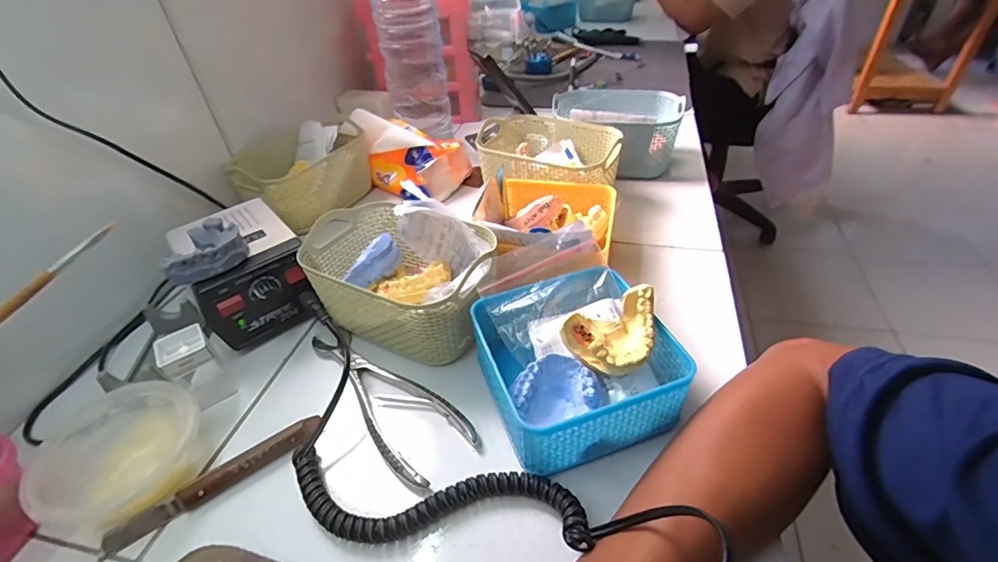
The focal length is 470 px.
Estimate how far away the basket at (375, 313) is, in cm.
44.1
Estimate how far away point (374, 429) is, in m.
0.382
